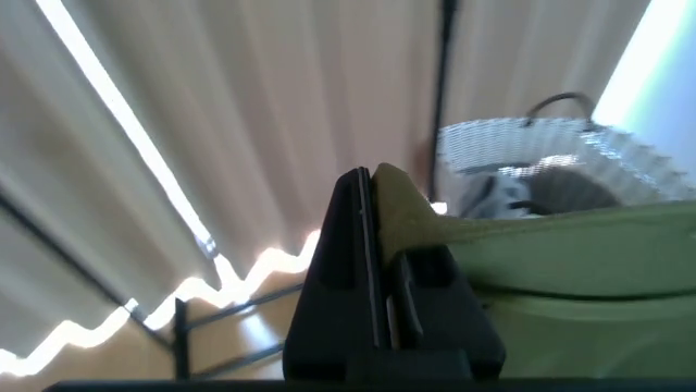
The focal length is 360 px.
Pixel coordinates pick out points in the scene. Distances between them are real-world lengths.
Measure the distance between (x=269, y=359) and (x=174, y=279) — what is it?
0.387m

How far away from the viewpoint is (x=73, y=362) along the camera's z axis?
1.022 m

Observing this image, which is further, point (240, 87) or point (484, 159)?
point (484, 159)

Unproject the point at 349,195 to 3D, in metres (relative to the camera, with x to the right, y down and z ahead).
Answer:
(0.002, 0.000, 0.108)

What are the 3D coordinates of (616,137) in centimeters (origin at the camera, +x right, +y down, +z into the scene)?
(61.4, -12.8, 80.1)

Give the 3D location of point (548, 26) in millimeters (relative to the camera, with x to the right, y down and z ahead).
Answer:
(517, -423, 898)

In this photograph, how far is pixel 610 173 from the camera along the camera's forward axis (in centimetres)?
84.4

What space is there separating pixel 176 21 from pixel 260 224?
559 millimetres

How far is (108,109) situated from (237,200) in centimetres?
36.3

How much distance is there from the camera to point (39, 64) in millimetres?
592

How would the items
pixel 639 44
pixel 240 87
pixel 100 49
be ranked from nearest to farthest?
1. pixel 100 49
2. pixel 240 87
3. pixel 639 44

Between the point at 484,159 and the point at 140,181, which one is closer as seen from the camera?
the point at 140,181

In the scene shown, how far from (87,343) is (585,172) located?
57.50 inches

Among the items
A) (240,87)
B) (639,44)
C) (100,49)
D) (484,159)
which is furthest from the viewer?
(639,44)

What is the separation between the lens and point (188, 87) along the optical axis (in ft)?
2.295

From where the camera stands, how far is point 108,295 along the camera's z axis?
732 mm

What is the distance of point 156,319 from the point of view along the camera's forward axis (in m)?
1.075

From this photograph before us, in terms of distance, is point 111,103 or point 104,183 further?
point 104,183

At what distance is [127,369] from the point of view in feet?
3.263

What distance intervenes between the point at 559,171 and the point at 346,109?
0.576 metres

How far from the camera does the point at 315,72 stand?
72.4 centimetres

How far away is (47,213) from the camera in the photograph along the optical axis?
74.0cm

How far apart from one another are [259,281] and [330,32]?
77.2 cm
